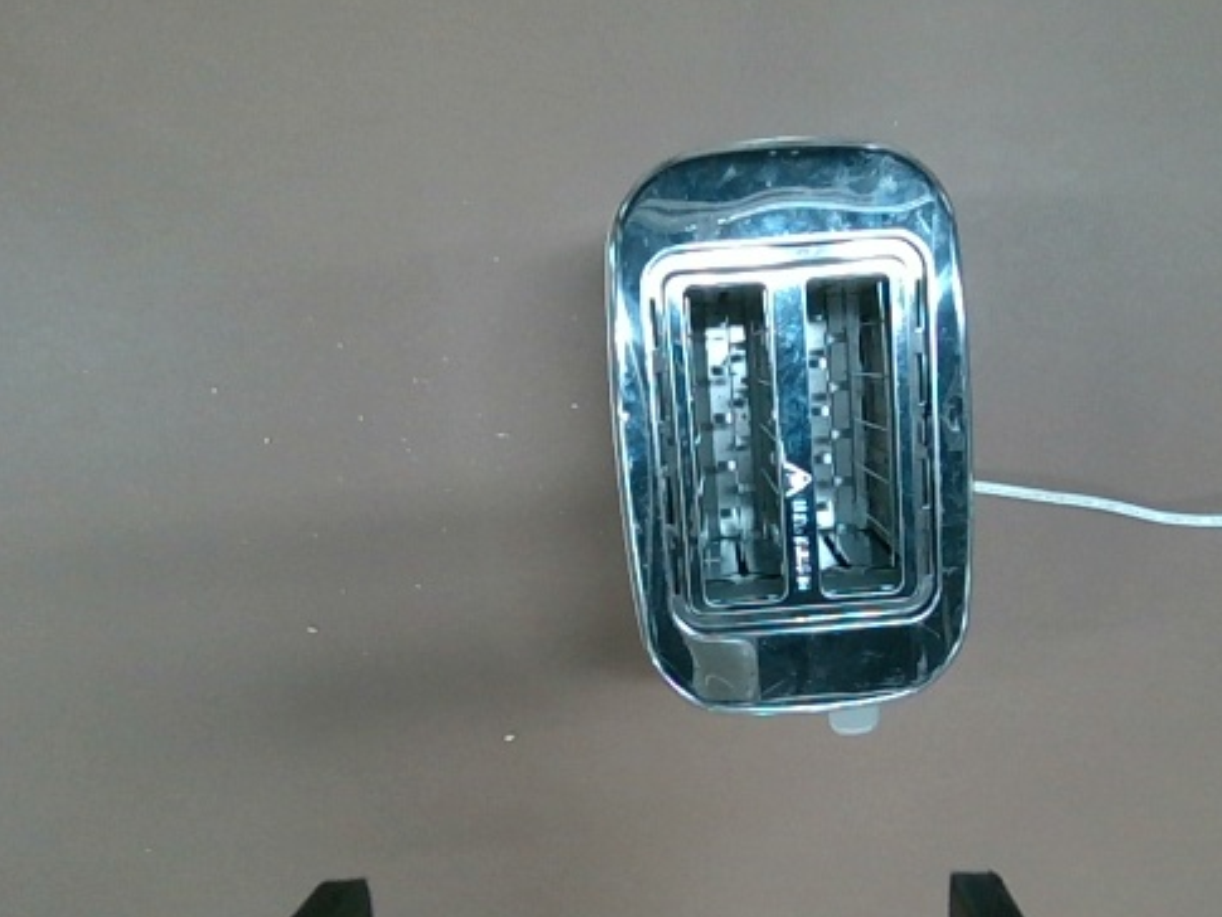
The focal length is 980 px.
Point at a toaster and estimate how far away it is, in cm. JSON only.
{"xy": [794, 421], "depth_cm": 42.0}
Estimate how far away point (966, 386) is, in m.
0.421
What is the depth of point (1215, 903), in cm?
66.1
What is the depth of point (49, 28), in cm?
55.2
